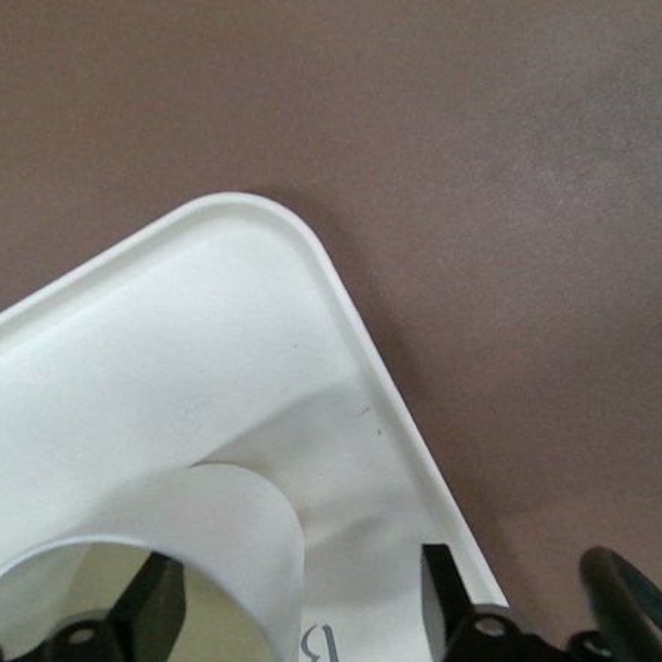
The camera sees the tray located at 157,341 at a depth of 8 inches.
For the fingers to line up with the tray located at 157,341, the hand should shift 2 inches to the left.
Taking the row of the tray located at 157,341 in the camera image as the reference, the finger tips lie below it.
